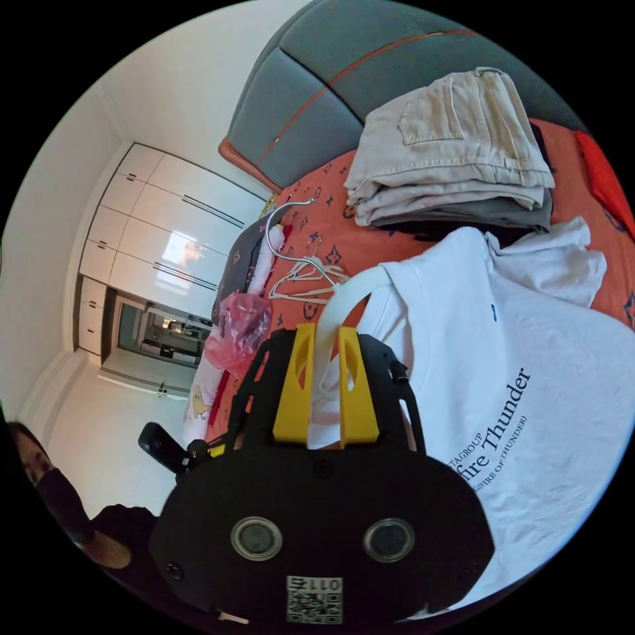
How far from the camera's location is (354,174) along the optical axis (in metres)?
0.28

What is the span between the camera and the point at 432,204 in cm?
21.3

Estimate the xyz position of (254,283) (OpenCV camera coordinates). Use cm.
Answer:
(-29.3, -18.4, 80.9)

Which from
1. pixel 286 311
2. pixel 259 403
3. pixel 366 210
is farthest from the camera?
pixel 286 311

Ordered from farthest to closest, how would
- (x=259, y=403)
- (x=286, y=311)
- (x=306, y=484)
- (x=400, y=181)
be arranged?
1. (x=286, y=311)
2. (x=400, y=181)
3. (x=259, y=403)
4. (x=306, y=484)

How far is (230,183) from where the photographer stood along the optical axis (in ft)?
5.47

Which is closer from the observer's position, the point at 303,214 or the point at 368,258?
the point at 368,258

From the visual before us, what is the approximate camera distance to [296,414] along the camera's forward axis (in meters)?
0.07

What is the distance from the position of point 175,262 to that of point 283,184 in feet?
5.17

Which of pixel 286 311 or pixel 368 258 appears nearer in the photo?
pixel 368 258

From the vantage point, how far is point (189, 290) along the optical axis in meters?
1.93

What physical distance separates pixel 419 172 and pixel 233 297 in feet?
2.12

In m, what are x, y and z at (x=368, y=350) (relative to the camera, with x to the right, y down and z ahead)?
(0.026, 0.014, 0.095)

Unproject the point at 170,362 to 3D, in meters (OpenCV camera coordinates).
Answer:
(-2.461, 0.629, 2.486)

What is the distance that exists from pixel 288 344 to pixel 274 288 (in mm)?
651

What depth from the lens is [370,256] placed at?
37.6 centimetres

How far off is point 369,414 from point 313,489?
35 mm

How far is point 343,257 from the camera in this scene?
1.448 feet

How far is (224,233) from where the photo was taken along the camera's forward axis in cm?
188.7

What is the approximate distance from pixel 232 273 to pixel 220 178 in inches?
70.14

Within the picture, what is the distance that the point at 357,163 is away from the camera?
0.28 metres

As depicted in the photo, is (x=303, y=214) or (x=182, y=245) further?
(x=182, y=245)

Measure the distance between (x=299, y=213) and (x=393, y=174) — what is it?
0.67 meters
